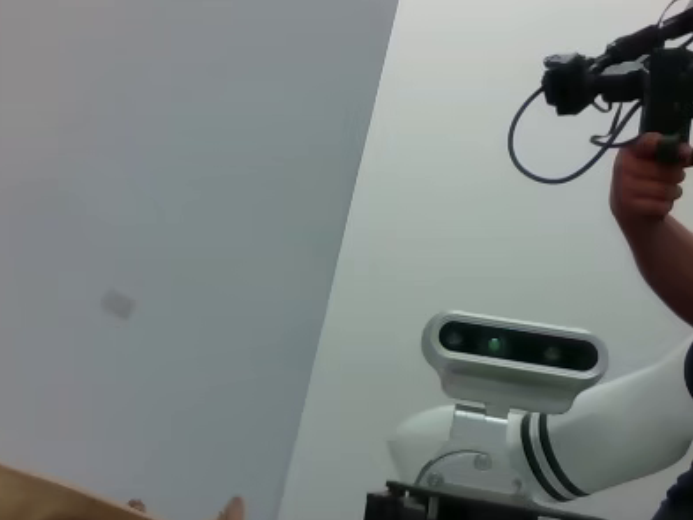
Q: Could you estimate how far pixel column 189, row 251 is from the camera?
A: Roughly 99.2cm.
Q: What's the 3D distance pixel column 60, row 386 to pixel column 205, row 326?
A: Roughly 14.7cm.
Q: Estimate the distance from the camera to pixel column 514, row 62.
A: Roughly 155.4cm.
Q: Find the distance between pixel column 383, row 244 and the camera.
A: Roughly 149.6cm.
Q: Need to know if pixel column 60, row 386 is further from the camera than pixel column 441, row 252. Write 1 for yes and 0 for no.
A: 0
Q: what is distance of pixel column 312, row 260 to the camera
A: Roughly 106.1cm.
